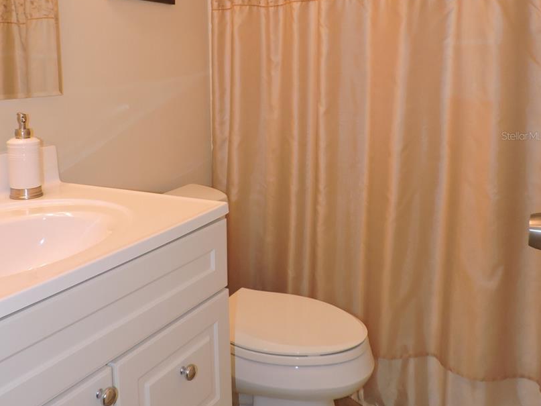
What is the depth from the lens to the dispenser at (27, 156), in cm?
130.7
